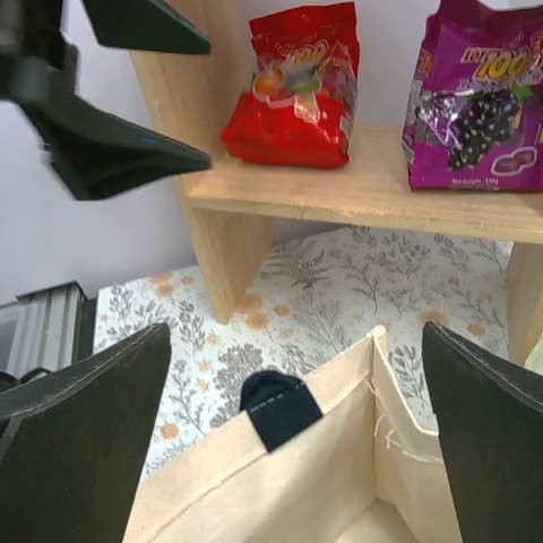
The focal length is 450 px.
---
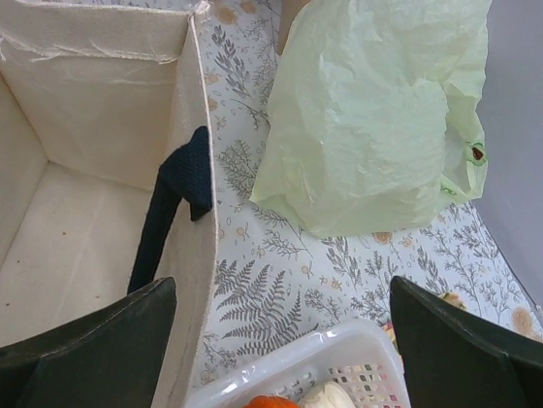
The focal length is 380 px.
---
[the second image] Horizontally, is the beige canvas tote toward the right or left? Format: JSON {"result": "left"}
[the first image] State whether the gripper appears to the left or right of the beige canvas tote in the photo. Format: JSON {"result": "left"}
